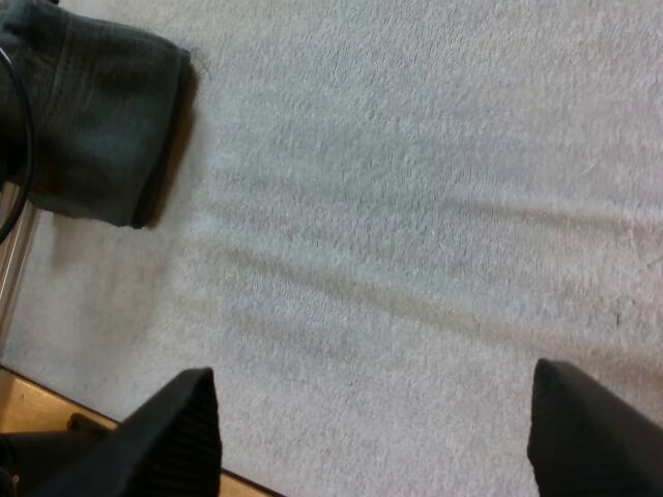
<question>Pixel <51, 413> is less than 100 cm from camera, true? Return a boolean.</question>
<answer>True</answer>
<question>Kindly provide the distance between pixel <197, 328> and pixel <51, 413>.</question>
<answer>Around 18.6 cm.</answer>
<question>Is pixel <197, 328> or pixel <484, 127> the nearer one?</question>
<answer>The closer one is pixel <484, 127>.</answer>
<question>distance camera pixel <372, 70></question>
<answer>Around 44.1 cm.</answer>
<question>How far is pixel <465, 78> from me, looking through this camera?</question>
<answer>That's 40.0 cm.</answer>
<question>For pixel <93, 398> and pixel <563, 53>, how much farther from the camera is the first?</question>
<answer>My estimate is 17.4 cm.</answer>
<question>I need the actual distance from pixel <484, 127> to pixel <465, 78>, not the on-screen one.</question>
<answer>It's about 3.7 cm.</answer>
